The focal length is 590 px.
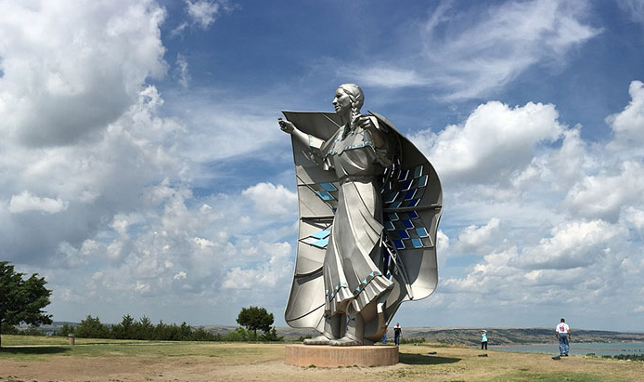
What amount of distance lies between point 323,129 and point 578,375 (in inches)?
463

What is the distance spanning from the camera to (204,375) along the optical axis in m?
17.8

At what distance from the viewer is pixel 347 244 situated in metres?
19.4

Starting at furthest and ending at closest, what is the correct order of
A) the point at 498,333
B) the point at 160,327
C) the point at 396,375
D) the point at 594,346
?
1. the point at 498,333
2. the point at 160,327
3. the point at 594,346
4. the point at 396,375

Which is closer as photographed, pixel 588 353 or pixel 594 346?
pixel 588 353

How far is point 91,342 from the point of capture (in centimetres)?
3189

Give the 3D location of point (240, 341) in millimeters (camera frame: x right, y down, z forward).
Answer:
(-5229, 9718, 38759)

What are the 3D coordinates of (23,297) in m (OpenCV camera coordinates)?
(-11.55, 4.13, 23.45)

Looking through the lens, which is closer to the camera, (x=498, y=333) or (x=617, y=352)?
(x=617, y=352)

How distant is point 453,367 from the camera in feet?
60.9

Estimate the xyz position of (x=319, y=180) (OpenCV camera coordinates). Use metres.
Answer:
(-0.08, -0.39, 22.65)

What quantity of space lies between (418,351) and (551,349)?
19.8 feet

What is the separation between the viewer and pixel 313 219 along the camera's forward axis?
2261cm

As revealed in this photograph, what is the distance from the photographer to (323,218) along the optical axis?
73.8ft

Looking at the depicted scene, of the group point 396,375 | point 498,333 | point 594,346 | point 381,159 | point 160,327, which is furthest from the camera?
point 498,333

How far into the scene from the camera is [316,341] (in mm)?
19624

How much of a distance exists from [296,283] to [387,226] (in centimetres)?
390

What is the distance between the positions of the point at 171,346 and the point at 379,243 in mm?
15817

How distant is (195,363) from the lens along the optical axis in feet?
70.1

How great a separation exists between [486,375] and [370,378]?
322 cm

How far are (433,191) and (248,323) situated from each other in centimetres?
2519

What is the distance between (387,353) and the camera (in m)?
18.4

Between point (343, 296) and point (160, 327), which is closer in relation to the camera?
point (343, 296)
